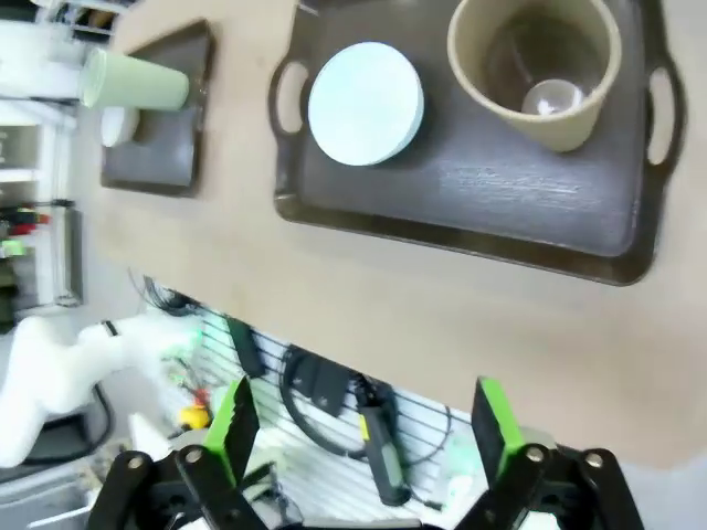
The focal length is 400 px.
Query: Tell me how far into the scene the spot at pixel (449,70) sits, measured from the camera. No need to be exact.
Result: 13 inches
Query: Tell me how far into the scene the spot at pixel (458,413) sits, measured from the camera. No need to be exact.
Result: 21 inches
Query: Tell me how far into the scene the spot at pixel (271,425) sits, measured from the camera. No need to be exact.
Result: 30 inches
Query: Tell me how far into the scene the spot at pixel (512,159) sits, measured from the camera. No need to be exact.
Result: 13 inches
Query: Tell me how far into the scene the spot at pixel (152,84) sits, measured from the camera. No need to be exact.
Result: 19 inches
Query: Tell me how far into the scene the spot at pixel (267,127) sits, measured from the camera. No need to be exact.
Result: 19 inches
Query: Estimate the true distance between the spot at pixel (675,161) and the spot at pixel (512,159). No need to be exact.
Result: 6 inches
